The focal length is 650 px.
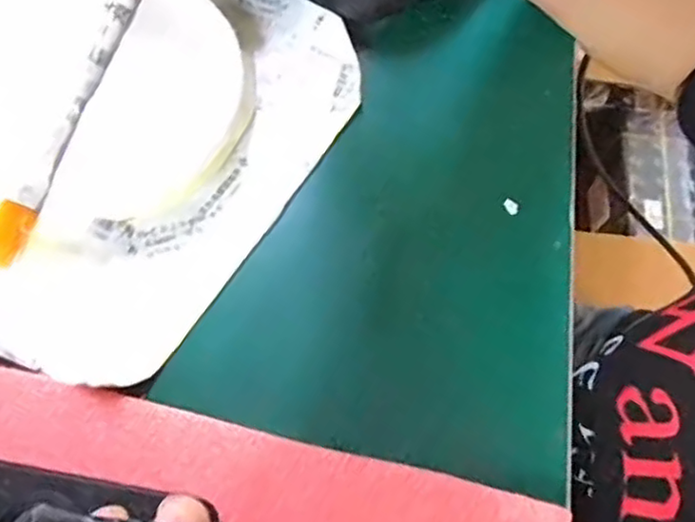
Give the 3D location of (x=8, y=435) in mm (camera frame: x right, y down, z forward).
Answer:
(-115, 59, 220)

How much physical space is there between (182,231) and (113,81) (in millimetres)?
79

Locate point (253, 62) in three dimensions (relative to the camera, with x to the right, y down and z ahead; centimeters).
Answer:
(-4.3, -9.0, 28.9)

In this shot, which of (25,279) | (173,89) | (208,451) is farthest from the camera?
(173,89)

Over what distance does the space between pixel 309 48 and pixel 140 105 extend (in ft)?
0.260

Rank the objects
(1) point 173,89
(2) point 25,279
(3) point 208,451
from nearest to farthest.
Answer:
(3) point 208,451 < (2) point 25,279 < (1) point 173,89

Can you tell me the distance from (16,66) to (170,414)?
0.567 ft

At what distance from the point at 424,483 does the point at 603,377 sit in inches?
4.83

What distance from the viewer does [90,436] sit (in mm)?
221

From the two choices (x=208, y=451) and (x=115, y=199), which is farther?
(x=115, y=199)

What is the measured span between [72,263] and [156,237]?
0.034m

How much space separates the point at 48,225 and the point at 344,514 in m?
0.159

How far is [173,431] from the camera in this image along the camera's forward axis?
8.88 inches

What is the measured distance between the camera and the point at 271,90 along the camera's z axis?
0.935 ft

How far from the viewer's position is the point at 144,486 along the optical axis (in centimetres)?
21.7

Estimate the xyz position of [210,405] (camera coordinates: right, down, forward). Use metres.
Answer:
(-0.050, 0.053, 0.239)

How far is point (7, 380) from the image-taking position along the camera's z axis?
0.752 ft

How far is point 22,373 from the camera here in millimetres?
231

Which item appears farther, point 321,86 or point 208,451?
point 321,86

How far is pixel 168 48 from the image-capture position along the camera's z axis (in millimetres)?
277

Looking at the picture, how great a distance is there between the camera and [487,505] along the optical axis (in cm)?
22.7

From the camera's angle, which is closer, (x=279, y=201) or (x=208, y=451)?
(x=208, y=451)

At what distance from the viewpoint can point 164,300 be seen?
24.8 centimetres
